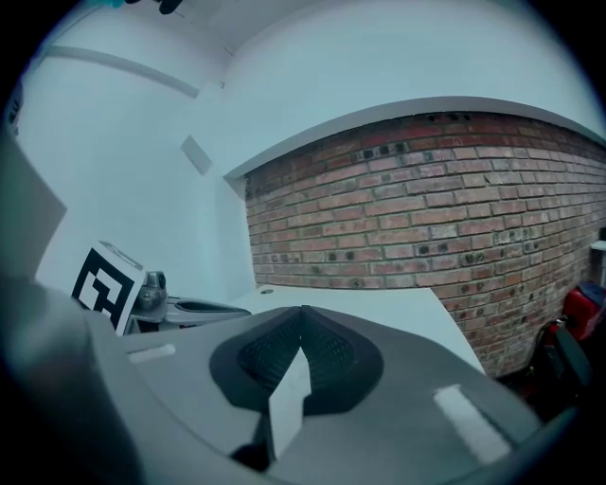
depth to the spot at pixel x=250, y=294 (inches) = 27
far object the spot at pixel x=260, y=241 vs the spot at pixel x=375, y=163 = spot at pixel x=260, y=241
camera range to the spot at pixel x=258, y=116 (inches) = 23
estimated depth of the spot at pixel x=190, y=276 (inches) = 26
